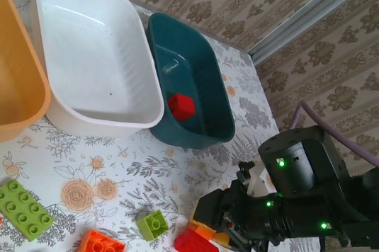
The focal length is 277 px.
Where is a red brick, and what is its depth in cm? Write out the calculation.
Position in the image: (181, 106)
Edges: (175, 93), (188, 118)
Span in the image = √((188 − 175)² + (118 − 93)²) = 28 px
Real span ≈ 4.9 cm
Distance = focal length × real span ÷ span in the image = 277 × 4.9 ÷ 28 = 48.5 cm
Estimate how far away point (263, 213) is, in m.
0.34
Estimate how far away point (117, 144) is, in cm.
40.6
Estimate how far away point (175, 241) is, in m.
0.40
